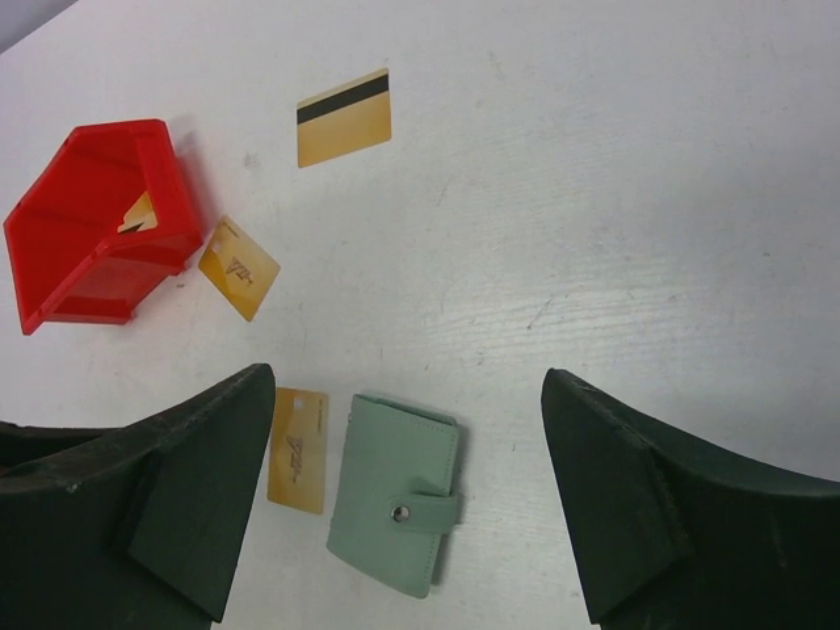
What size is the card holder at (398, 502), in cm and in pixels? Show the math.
Actual span ≈ 10.8 cm
Edges: (381, 581), (414, 408)
Span in the image = sqrt((414 - 381)^2 + (581 - 408)^2) = 176 px
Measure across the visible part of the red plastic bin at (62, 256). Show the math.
Actual span ≈ 17.3 cm
Edges: (84, 126), (119, 324)
Span in the image = sqrt((119 - 84)^2 + (324 - 126)^2) = 201 px
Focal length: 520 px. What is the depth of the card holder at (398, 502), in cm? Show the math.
Distance from the camera = focal length * actual span / span in the image = 520 * 10.8 / 176 = 31.9 cm
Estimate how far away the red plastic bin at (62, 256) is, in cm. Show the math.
Distance from the camera = focal length * actual span / span in the image = 520 * 17.3 / 201 = 44.8 cm
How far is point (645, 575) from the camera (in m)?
0.084
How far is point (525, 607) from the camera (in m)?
0.282
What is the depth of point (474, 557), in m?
0.299
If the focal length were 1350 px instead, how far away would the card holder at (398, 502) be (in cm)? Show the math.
Distance from the camera = focal length * actual span / span in the image = 1350 * 10.8 / 176 = 82.8 cm
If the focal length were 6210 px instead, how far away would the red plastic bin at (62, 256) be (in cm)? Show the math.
Distance from the camera = focal length * actual span / span in the image = 6210 * 17.3 / 201 = 534.5 cm
